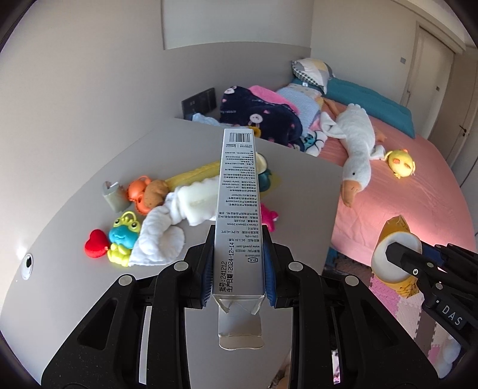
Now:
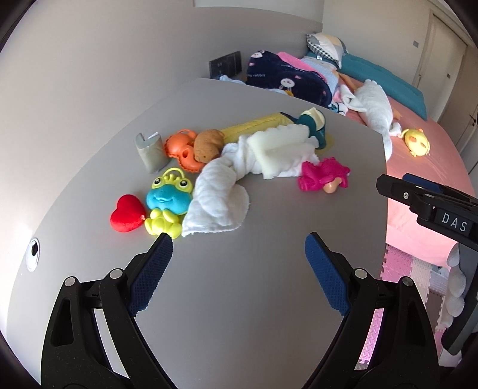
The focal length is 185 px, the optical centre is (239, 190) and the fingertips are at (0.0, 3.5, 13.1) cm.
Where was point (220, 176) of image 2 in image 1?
[155, 223]
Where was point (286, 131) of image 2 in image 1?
[210, 185]
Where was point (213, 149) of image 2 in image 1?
[157, 198]
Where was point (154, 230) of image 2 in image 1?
[113, 259]
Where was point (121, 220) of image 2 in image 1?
[91, 248]
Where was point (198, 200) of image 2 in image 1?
[138, 240]
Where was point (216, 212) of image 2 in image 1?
[148, 251]
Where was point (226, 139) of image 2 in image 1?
[171, 188]
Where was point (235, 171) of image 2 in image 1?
[171, 218]
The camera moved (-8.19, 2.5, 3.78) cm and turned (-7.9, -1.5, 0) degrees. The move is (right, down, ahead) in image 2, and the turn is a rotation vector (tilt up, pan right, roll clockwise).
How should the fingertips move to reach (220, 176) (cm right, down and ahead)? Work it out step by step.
Same point in image 1: (155, 223)
Lens distortion: too large to triangulate
Estimated depth ~ 18.2 cm
Right of the camera ~ -2.0 cm
Down from the camera ~ -1.3 cm
Offset = (right, down, depth) - fingertips = (-2.0, -1.3, 18.2) - (0.0, 3.5, 13.1) = (-2.0, -4.8, 5.1) cm
Is that point where the fingertips would close? no
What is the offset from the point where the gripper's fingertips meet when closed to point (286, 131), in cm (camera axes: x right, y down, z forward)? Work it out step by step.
Same point in image 1: (210, 185)
Lens distortion: small
With the camera's turn undone = (210, 185) rotated by (7.9, 1.5, 0) degrees = (215, 159)
Shift in x = 215 - 286 = -71 px
Pixels from centre = 215 - 239 = -24 px
Depth = (focal length * move right - pixels from centre * move ahead) / shift = (185 * (-8.19) - (-24) * 3.78) / (-71) = (-1515.15 - (-90.72)) / (-71) = -1424.43 / (-71) = 20.1 cm
Right of the camera ~ 5.3 cm
Down from the camera ~ -6.7 cm
Offset = (right, down, depth) - fingertips = (5.3, -6.7, 20.1) - (0.0, 3.5, 13.1) = (5.3, -10.2, 7.0) cm
Is that point where the fingertips would close? no
